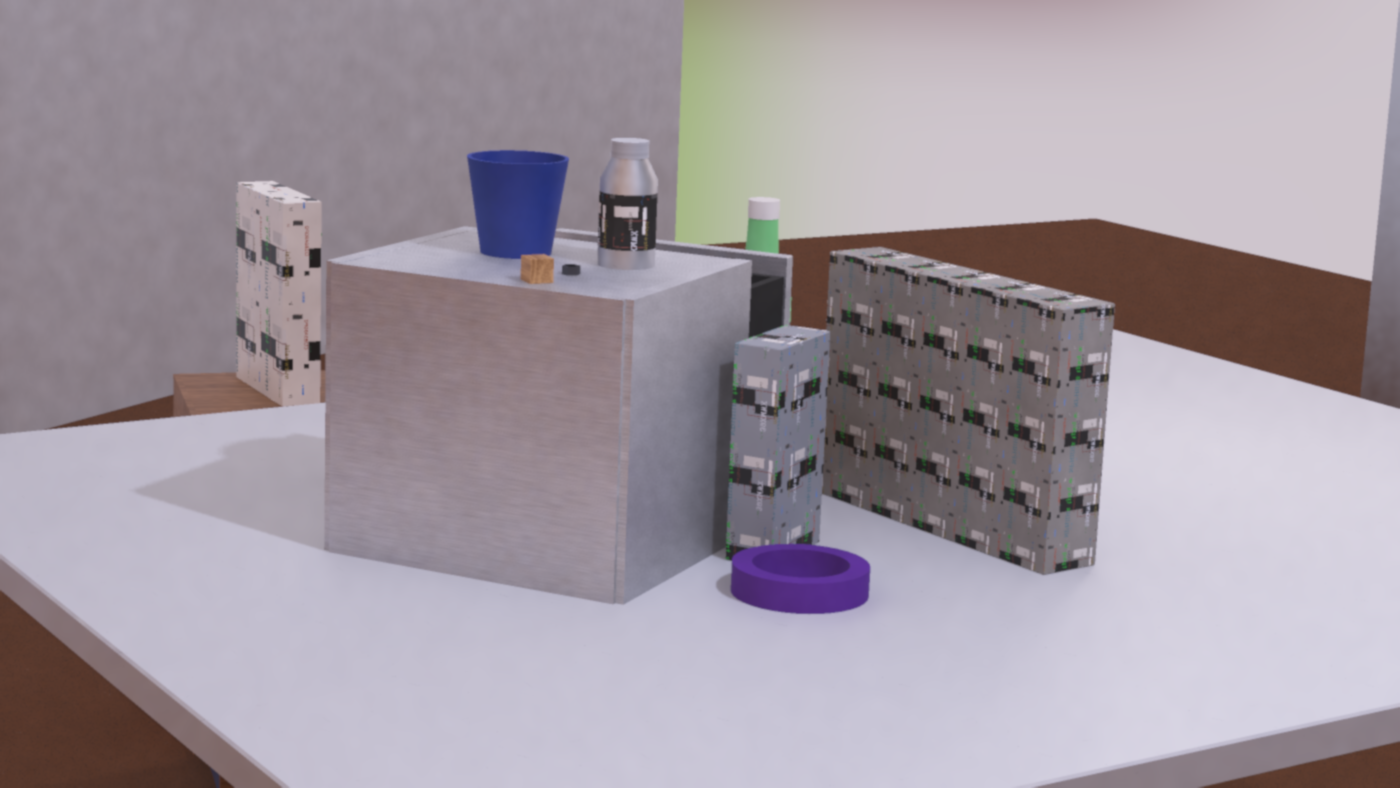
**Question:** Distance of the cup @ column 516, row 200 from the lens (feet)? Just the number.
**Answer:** 6.7

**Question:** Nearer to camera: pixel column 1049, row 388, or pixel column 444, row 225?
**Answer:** pixel column 1049, row 388

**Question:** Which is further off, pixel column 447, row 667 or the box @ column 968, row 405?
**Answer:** box @ column 968, row 405

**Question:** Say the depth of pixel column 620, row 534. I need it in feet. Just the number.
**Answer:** 6.3

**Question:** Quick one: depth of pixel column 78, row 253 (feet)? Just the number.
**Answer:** 16.9

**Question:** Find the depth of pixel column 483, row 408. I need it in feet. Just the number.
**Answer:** 6.4

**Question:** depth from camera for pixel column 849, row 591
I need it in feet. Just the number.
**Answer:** 6.4

